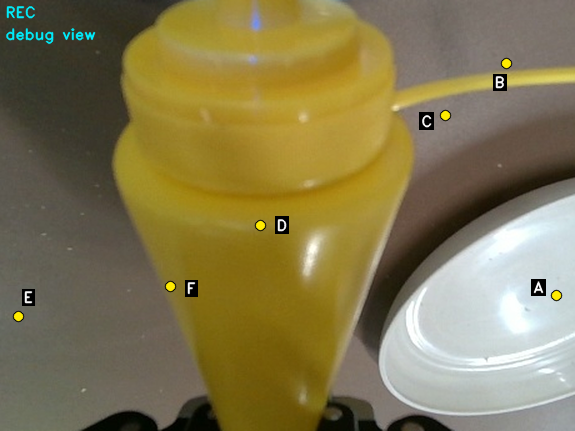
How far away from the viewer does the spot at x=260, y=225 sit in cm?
11.5 cm
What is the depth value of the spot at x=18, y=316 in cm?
23.5 cm
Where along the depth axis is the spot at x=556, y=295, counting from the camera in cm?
27.3 cm
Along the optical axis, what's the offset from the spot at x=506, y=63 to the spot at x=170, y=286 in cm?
-5.4 cm
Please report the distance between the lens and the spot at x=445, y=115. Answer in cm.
18.7 cm
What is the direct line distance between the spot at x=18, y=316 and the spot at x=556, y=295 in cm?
28.6 cm
